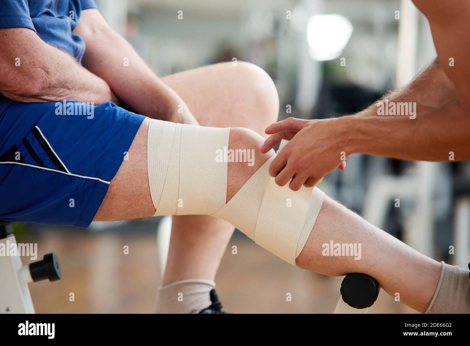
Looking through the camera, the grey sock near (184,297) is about 1360 mm away.
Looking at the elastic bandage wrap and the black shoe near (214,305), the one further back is the black shoe.
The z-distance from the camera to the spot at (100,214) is 1164 mm.
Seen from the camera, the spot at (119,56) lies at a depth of 1375 mm.
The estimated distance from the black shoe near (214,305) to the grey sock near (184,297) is 59 mm.
